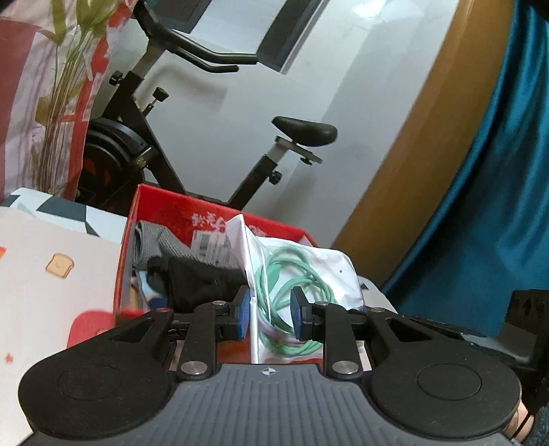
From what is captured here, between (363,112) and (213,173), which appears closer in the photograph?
(363,112)

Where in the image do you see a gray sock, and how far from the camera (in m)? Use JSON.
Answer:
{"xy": [161, 240], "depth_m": 0.357}

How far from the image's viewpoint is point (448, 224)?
794 millimetres

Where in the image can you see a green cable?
[276, 301]

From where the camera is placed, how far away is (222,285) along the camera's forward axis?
0.962 ft

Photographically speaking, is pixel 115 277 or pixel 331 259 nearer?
pixel 331 259

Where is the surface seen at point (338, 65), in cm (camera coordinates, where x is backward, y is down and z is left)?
(-103.9, -81.9, -33.6)

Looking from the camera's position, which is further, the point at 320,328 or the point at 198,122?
the point at 198,122

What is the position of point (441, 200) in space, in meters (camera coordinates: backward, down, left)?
(-0.824, -0.119, -0.659)

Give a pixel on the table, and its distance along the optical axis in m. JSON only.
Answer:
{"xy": [51, 274], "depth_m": 0.258}

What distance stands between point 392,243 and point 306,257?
2.566ft

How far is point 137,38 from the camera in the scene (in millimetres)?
731

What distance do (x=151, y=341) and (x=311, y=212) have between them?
3.358 feet

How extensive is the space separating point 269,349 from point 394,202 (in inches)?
29.64

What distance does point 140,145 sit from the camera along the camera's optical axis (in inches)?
30.00

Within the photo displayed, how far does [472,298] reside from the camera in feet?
1.54

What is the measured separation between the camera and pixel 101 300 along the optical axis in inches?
11.11

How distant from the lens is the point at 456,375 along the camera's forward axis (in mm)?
46

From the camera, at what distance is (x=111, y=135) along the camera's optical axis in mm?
703

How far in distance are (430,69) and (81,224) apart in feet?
3.45
